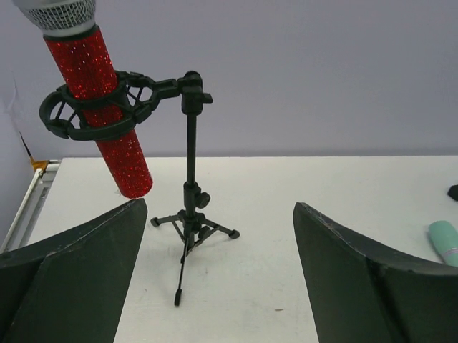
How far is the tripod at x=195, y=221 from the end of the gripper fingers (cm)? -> about 26.0 centimetres
